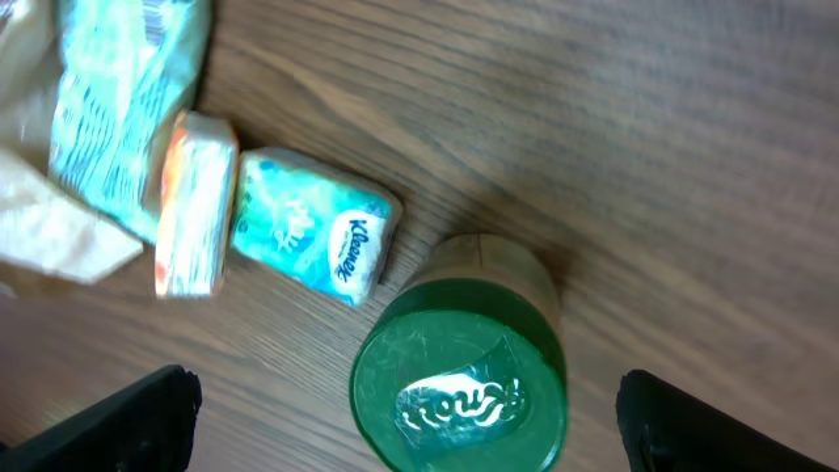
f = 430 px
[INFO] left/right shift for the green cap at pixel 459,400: right by 0.5 inches
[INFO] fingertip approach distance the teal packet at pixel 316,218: 3.9 inches
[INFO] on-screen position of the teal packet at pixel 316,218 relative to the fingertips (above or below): above
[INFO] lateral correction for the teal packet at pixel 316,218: left
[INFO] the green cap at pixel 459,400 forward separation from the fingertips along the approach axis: 0.7 inches
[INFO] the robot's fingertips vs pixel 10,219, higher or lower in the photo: lower
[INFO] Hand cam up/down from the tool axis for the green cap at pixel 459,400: down
